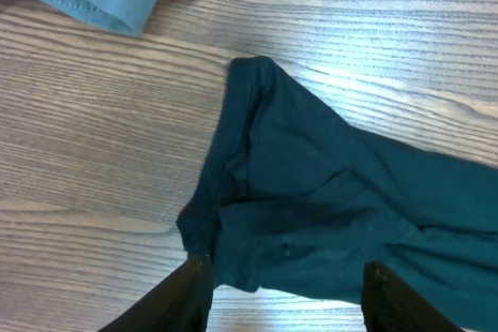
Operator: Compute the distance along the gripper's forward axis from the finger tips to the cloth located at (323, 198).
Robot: 186 mm.
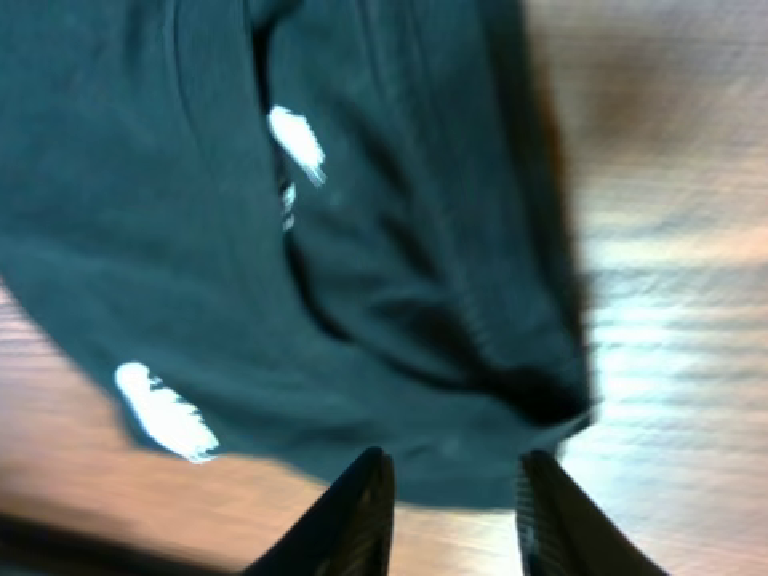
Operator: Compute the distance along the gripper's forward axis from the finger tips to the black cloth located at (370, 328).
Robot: 69 mm.
